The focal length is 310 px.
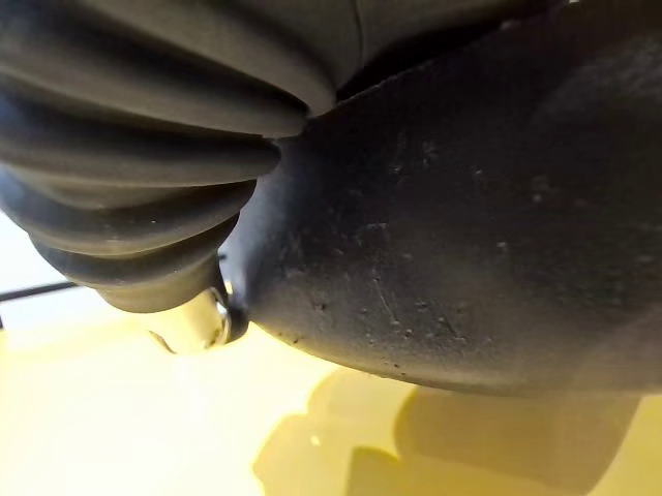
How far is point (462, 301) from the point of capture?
0.070 meters

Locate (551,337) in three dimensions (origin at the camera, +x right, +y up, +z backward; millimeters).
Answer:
(47, -16, -64)

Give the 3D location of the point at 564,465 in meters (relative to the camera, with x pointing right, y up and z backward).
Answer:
(0.092, -0.079, -0.117)

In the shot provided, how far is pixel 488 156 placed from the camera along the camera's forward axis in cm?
6.1

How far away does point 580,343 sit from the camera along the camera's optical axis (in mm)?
62

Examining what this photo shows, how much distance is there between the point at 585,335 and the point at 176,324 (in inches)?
4.18

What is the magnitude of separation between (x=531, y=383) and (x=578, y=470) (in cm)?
8.3

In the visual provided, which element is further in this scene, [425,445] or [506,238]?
[425,445]

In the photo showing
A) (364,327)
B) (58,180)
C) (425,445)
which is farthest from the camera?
(425,445)

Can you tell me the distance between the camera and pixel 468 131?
0.200 feet

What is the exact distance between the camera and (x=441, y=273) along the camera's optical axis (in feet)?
0.238

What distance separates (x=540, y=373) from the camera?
0.069 m

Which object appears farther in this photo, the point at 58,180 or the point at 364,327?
the point at 364,327

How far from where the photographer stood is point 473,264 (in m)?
0.067

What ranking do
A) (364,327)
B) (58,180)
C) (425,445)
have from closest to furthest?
(58,180) < (364,327) < (425,445)

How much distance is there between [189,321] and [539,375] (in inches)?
3.82

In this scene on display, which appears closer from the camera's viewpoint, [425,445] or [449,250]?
[449,250]

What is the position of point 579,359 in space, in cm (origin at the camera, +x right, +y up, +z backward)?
(5.3, -2.0, -6.4)

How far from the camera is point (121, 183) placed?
0.053 meters

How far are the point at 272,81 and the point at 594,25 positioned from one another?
5.1 cm

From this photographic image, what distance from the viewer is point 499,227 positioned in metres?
0.068

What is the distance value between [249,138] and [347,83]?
0.024 m

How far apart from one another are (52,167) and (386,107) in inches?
2.45
